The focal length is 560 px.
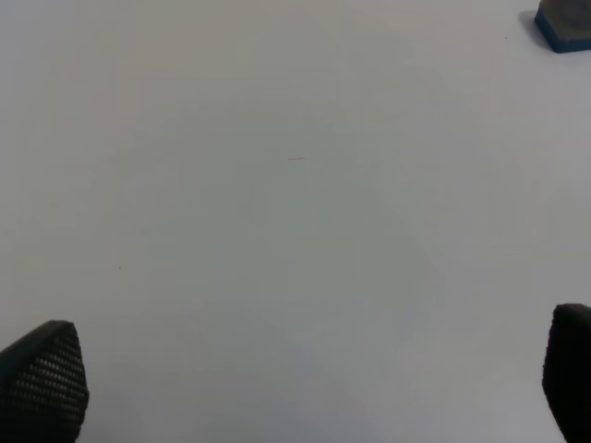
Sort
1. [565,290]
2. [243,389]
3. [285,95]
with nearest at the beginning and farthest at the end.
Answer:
[243,389]
[565,290]
[285,95]

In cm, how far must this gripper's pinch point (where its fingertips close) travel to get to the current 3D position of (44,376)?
5.2

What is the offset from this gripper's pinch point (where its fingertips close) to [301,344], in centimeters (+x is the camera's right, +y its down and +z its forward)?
(-0.2, 5.3, 25.1)

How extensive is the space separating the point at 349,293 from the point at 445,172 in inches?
5.37

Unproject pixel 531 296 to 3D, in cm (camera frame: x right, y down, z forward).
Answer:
(16.1, 5.1, 39.3)

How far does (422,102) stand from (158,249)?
259 millimetres

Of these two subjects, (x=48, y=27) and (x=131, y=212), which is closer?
(x=131, y=212)

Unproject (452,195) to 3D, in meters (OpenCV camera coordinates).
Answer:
(0.121, -0.021, 0.441)

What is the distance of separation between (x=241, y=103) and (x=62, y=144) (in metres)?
0.151

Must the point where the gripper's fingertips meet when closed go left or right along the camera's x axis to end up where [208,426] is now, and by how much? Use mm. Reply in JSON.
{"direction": "left", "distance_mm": 58}

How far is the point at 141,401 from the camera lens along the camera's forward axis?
1.146ft

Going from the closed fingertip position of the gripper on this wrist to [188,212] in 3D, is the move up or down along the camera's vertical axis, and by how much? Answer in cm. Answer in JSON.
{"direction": "up", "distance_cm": 3.5}

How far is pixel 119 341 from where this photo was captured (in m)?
0.371

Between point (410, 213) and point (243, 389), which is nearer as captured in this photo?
point (243, 389)

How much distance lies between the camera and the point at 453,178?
0.449 meters

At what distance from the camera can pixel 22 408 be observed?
0.096 meters

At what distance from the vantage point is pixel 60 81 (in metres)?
0.502

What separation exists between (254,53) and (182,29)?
76 mm

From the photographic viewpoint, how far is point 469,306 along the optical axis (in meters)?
0.388

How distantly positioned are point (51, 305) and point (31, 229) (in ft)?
0.219

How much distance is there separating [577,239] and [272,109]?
263 millimetres

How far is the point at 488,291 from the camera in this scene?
1.296 feet

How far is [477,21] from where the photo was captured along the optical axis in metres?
0.557

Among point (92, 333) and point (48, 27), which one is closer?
point (92, 333)

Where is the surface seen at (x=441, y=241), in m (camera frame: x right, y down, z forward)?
(0.106, 0.014, 0.417)

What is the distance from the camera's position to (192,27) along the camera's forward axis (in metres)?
0.546

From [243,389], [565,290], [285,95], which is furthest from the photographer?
[285,95]
